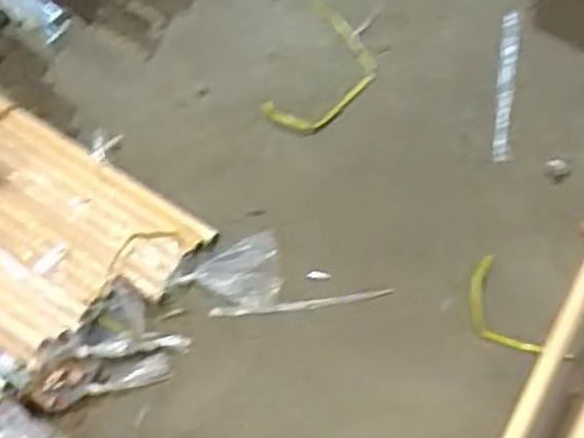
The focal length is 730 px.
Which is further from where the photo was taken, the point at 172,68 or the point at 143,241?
the point at 172,68

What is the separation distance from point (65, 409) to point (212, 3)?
0.875 m

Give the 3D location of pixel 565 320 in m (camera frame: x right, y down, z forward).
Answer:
(0.412, 0.153, 1.081)

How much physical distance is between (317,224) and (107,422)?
51.6 cm

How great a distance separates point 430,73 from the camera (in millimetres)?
1480

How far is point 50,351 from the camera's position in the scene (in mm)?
1226

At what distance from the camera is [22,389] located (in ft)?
3.988

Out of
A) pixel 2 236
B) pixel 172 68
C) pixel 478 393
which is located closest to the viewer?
pixel 478 393

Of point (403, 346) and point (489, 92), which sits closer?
point (403, 346)

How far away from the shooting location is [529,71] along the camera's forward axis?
1.497 meters

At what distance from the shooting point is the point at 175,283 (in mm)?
1323

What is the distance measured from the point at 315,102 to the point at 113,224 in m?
0.457

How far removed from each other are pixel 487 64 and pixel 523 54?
0.092 metres

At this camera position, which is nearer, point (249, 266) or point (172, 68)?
point (249, 266)

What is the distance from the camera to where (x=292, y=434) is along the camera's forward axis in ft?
4.083

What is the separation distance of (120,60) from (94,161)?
260 millimetres

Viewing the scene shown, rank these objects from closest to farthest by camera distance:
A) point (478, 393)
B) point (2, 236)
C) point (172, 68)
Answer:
1. point (478, 393)
2. point (2, 236)
3. point (172, 68)

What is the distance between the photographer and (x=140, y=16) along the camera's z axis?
1.588m

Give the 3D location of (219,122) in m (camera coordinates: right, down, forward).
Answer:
(-0.145, -0.194, 1.508)

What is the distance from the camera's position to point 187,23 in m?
1.603

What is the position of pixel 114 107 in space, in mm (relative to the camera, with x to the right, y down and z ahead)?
(-381, -239, 1617)

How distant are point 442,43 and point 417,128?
0.197 m

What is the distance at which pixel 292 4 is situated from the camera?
5.221 feet
